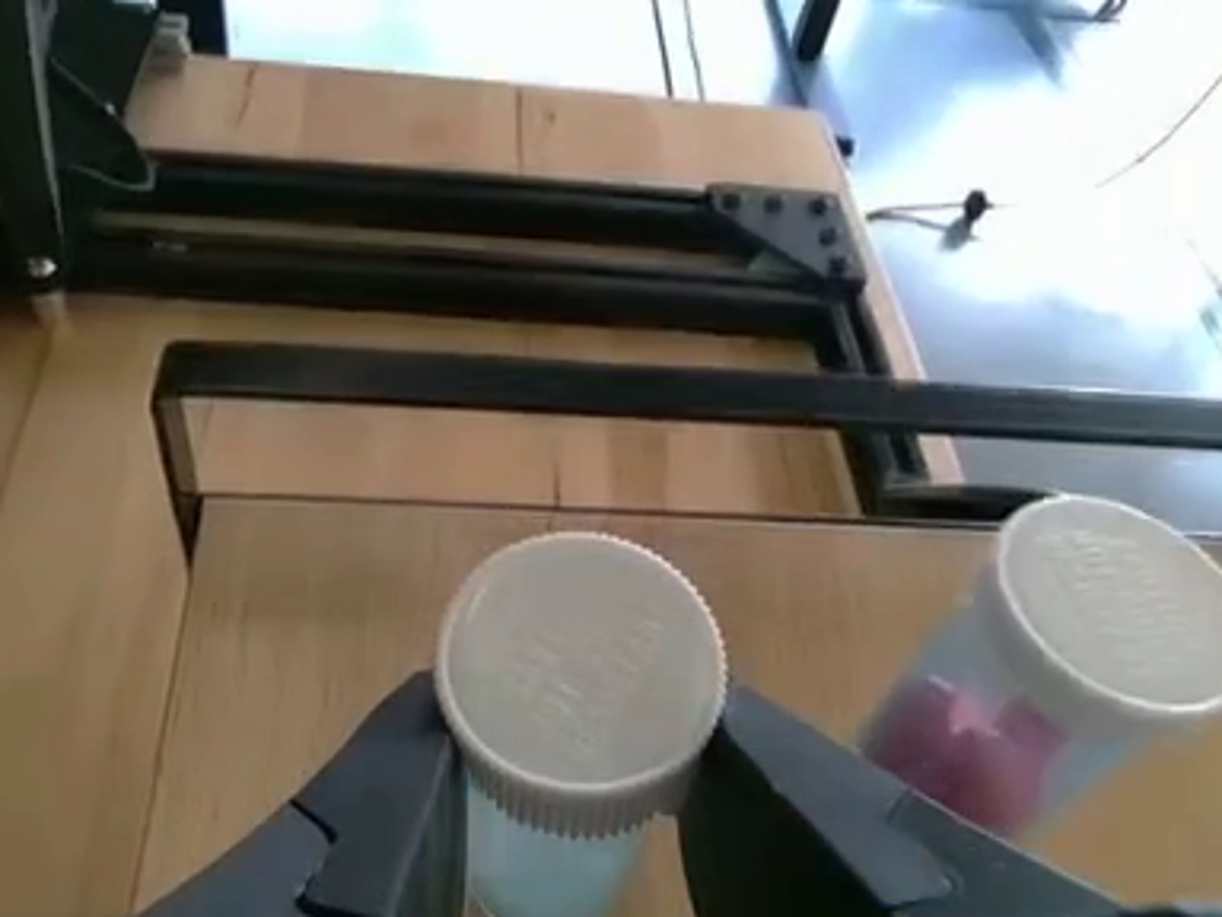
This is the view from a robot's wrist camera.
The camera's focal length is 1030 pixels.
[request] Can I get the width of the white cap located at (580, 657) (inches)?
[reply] Roughly 1.0 inches.
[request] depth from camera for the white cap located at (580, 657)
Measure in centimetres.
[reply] Roughly 9.1 centimetres.
